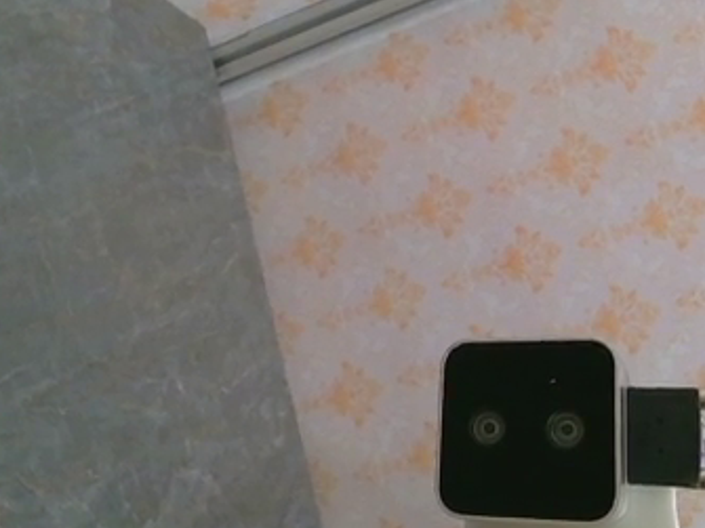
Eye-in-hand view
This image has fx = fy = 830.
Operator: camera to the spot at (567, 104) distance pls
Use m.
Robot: 0.712 meters.
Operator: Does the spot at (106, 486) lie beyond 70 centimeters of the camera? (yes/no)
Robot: No
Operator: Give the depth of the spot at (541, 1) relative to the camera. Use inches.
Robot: Close to 28.8 inches.
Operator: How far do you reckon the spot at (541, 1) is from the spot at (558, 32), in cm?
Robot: About 3.4 centimeters, straight-line.
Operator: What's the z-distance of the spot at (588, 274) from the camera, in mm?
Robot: Its depth is about 687 millimeters.
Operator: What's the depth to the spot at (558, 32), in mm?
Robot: Maybe 722 millimeters.
